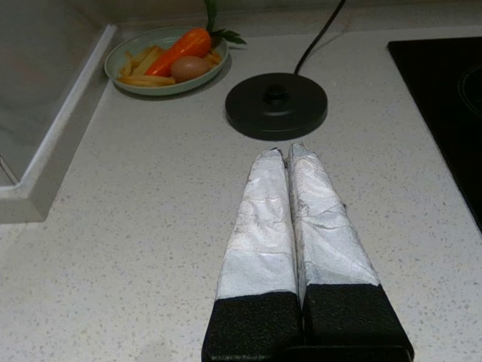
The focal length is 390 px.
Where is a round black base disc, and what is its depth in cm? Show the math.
Pixel: (277, 101)
Edge pixels: (225, 106), (326, 106)
Span in pixels = 326 − 225 = 101 px
Real span ≈ 13.4 cm
Distance from the camera = focal length × real span ÷ span in pixels = 390 × 13.4 ÷ 101 = 51.7 cm
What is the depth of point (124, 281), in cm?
36.3
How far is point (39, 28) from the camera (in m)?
0.457
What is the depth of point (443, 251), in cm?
36.1
